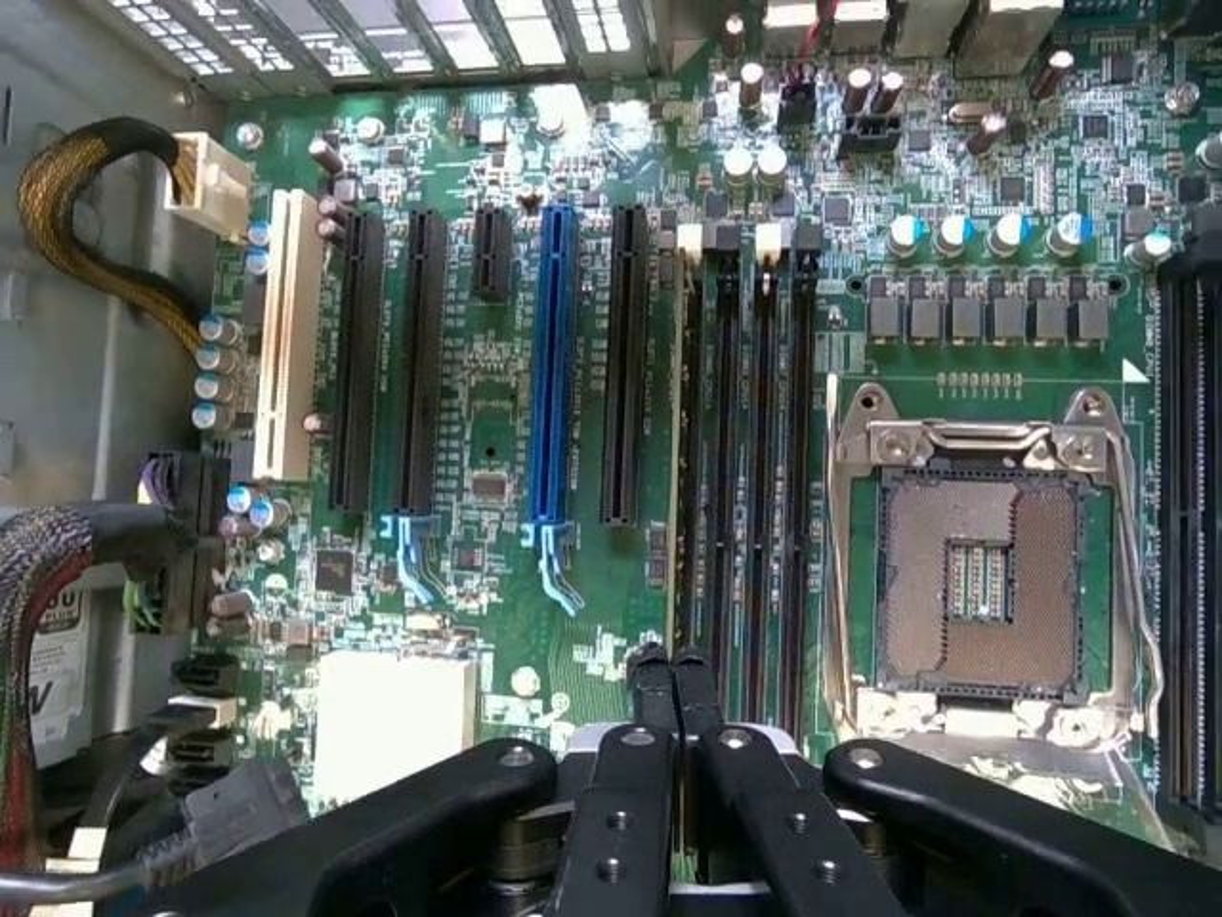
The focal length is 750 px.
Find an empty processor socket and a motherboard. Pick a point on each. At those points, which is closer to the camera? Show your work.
Empty processor socket: pixel (986, 572), depth ~ 19.5 cm
Motherboard: pixel (573, 308), depth ~ 21.7 cm
Depths: 19.5 < 21.7
Closer: empty processor socket
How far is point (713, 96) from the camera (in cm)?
21.7
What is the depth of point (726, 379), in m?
0.21
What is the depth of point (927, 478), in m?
0.20
